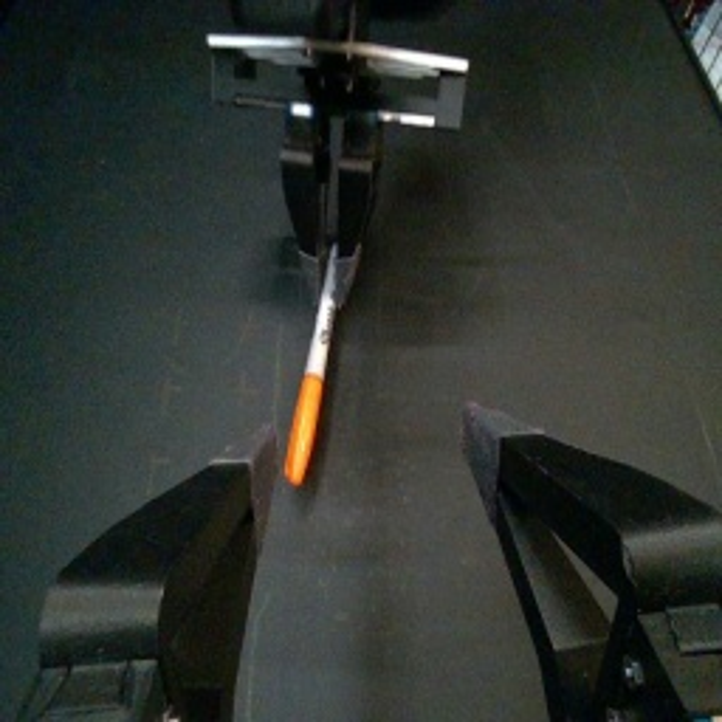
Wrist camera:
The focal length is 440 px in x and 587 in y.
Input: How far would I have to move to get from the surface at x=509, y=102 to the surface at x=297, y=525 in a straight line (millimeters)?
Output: About 334 millimeters, straight-line.
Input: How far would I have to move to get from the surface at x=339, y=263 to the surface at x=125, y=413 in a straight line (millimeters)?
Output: About 156 millimeters, straight-line.
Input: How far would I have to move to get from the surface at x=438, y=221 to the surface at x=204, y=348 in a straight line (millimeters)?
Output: About 189 millimeters, straight-line.
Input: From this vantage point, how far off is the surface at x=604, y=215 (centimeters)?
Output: 34.8 centimeters or so.
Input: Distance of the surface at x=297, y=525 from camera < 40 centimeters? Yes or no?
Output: yes
